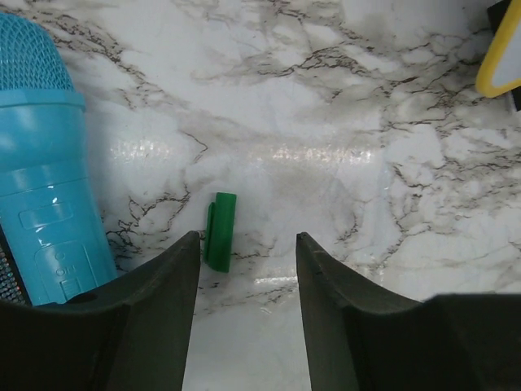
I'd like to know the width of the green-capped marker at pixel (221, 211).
1.4 centimeters
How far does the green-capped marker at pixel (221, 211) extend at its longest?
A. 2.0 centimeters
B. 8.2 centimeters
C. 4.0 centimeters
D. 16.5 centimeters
C
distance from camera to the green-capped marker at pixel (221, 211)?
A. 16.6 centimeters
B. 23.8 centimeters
A
